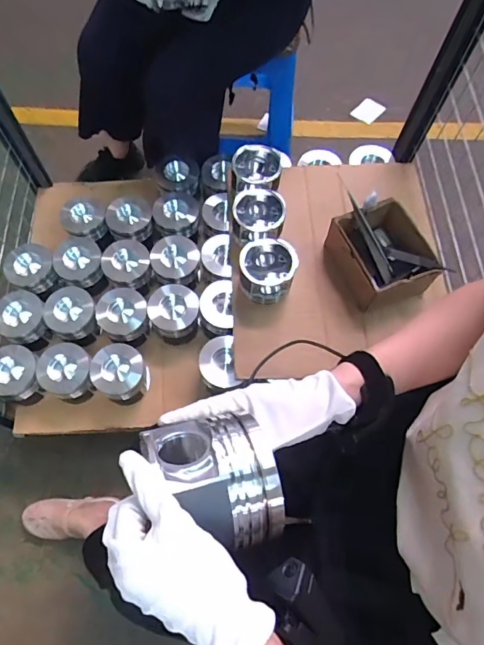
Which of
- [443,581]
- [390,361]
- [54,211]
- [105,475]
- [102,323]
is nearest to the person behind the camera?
[443,581]

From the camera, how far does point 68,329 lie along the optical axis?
3.040ft

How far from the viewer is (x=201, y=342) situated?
40.88 inches

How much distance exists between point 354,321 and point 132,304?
0.49 meters

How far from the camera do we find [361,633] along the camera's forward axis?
1.448 feet

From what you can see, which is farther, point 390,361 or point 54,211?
point 54,211

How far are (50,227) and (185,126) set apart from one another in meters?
0.49

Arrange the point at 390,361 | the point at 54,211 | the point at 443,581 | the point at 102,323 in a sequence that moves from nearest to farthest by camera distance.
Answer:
the point at 443,581, the point at 390,361, the point at 102,323, the point at 54,211

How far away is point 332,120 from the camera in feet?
5.07

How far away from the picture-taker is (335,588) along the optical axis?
1.522 ft

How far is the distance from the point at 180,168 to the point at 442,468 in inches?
38.52

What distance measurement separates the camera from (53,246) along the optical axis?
1.24m

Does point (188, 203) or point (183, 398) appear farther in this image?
point (188, 203)

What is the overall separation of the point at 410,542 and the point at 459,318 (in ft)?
0.70

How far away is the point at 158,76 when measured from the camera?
3.536 ft

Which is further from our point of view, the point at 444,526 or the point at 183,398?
the point at 183,398

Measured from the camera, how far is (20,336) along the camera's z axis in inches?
36.78

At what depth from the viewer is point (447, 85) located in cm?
93.0

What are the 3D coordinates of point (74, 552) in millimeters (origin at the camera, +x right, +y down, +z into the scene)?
(-394, 541, 964)

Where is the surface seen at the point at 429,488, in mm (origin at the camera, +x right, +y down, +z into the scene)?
(151, 135, 356)

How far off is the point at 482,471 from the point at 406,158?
94.3 centimetres

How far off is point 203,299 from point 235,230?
6.59 inches

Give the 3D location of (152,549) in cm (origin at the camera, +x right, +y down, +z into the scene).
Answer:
(-6.2, 15.6, 28.5)
